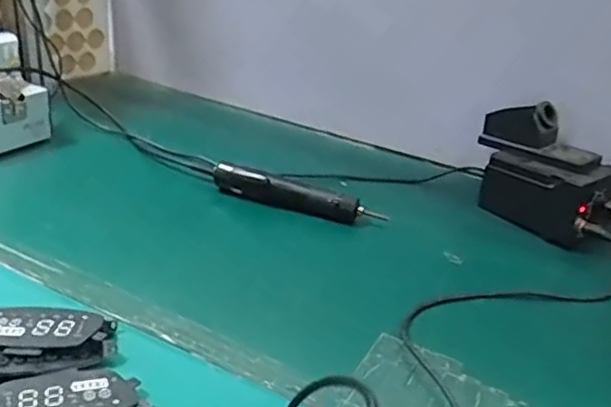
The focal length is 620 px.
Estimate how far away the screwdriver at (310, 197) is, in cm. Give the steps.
Opposite edges: (212, 173), (388, 219)
Real size across the view ≈ 24.1 cm
Size in the image = √((388 − 212)² + (219 − 173)²) = 182 px
Depth = focal length × real size / size in the image = 620 × 24.1 / 182 = 82.1 cm
